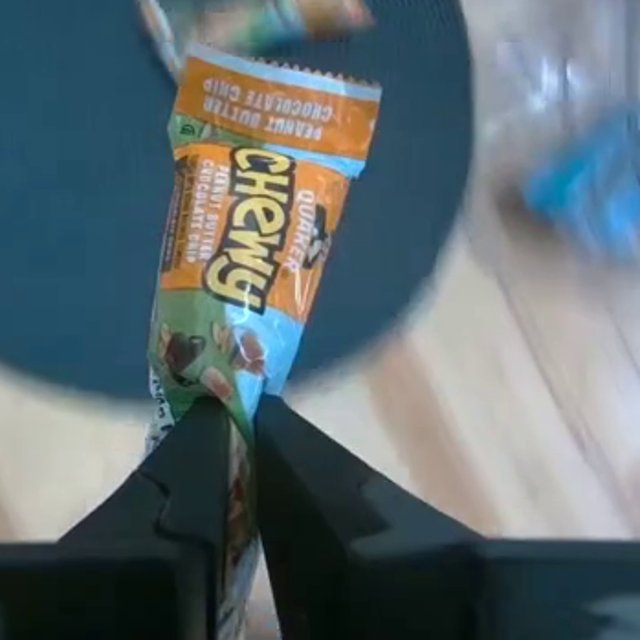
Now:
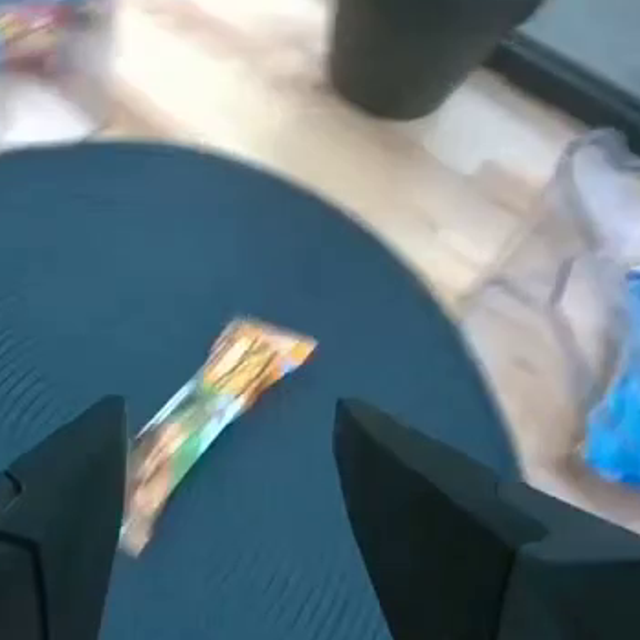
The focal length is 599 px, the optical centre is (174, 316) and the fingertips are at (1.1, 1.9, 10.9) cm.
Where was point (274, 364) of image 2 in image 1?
[338, 12]
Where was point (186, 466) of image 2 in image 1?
[258, 38]
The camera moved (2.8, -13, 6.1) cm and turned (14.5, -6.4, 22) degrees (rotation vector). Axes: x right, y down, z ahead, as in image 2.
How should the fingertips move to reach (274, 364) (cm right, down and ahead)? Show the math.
Same point in image 1: (338, 12)
Lens distortion: small
With the camera's turn undone = (338, 12) rotated by (-14.5, 6.4, -22) degrees = (300, 129)
Disparity in y = 129 - 364 = -235 px
Pixels from centre = 129 - 316 = -187 px
Depth = (focal length · move down - pixels from centre · move ahead) / disparity = (599 · (-13) - (-187) · 6.1) / (-235) = (-7787 - (-1140.7)) / (-235) = -6646.3 / (-235) = 28.3 cm
Right of the camera = (x - centre x) · depth / focal length = (274 - 174) · 28.3 / 599 = 4.7 cm
Down from the camera = (y - centre y) · depth / focal length = (364 - 316) · 28.3 / 599 = 2.3 cm
From the fingertips = (right, down, depth) - fingertips = (4.7, 2.3, 28.3) - (1.1, 1.9, 10.9) = (3.6, 0.4, 17.4) cm
Would the fingertips close on that exact spot? no
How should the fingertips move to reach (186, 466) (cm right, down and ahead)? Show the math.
Same point in image 1: (258, 38)
Lens distortion: small
With the camera's turn undone = (258, 38) rotated by (-14.5, 6.4, -22) degrees = (240, 179)
Disparity in y = 179 - 466 = -287 px
Pixels from centre = 179 - 316 = -137 px
Depth = (focal length · move down - pixels from centre · move ahead) / disparity = (599 · (-13) - (-137) · 6.1) / (-287) = (-7787 - (-835.7)) / (-287) = -6951.3 / (-287) = 24.2 cm
Right of the camera = (x - centre x) · depth / focal length = (186 - 174) · 24.2 / 599 = 0.5 cm
Down from the camera = (y - centre y) · depth / focal length = (466 - 316) · 24.2 / 599 = 6.1 cm
From the fingertips = (right, down, depth) - fingertips = (0.5, 6.1, 24.2) - (1.1, 1.9, 10.9) = (-0.6, 4.2, 13.3) cm
Would the fingertips close on that exact spot? no
